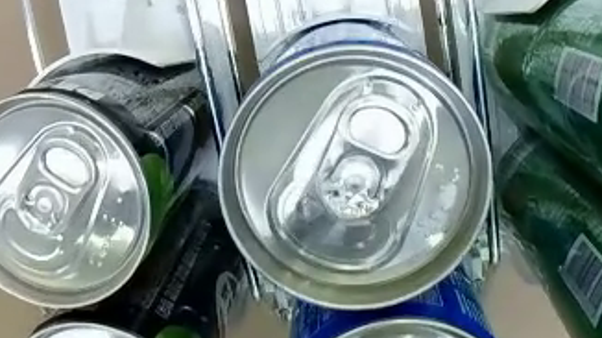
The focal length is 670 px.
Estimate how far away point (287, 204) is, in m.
0.125
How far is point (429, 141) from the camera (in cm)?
12.1
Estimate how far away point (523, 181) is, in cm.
22.8
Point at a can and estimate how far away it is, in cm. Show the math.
Location: (357, 176)
Edges: (249, 261), (448, 81)
Span in the image = √((448 − 249)² + (261 − 81)²) = 268 px
True span ≈ 5.0 cm
Depth = focal length × true span / span in the image = 670 × 5.0 / 268 = 12.5 cm
